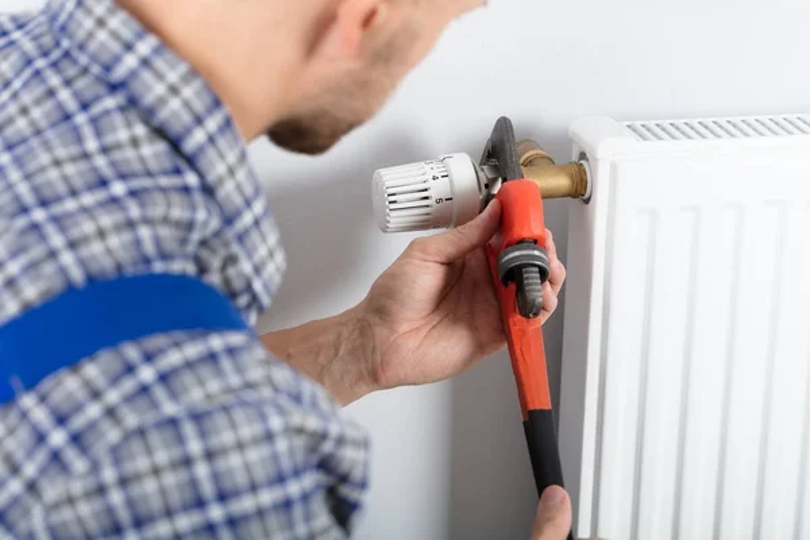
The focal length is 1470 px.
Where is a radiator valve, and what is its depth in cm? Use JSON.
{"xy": [465, 189], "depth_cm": 78.8}
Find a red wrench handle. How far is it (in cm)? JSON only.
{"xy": [527, 331], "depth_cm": 77.5}
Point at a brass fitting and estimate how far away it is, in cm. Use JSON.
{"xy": [551, 173], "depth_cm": 80.6}
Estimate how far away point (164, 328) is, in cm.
54.8
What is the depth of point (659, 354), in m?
0.83
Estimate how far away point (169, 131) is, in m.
0.57
